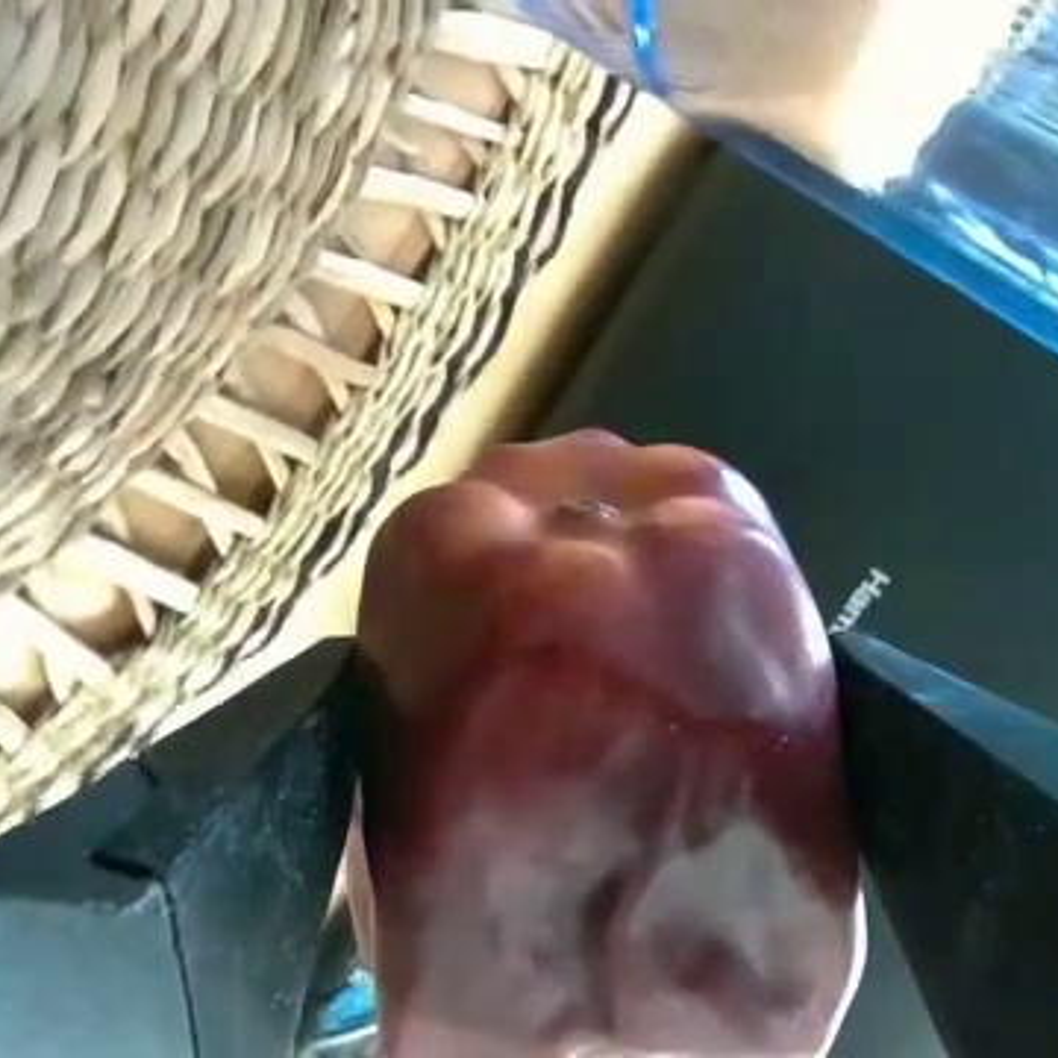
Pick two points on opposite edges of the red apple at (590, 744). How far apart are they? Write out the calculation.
Actual span ~ 4.5 cm
Edge pixels: (376, 747), (840, 741)
Apparent span = sqrt((840 - 376)**2 + (747 - 741)**2) = 464 px
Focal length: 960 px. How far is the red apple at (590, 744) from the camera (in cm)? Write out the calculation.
Depth = focal length * actual span / apparent span = 960 * 4.5 / 464 = 9.3 cm
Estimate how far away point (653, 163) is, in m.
0.218
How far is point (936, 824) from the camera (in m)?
0.083
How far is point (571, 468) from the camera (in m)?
0.106
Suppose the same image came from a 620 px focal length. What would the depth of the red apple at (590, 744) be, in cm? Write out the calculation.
Depth = focal length * actual span / apparent span = 620 * 4.5 / 464 = 6.0 cm
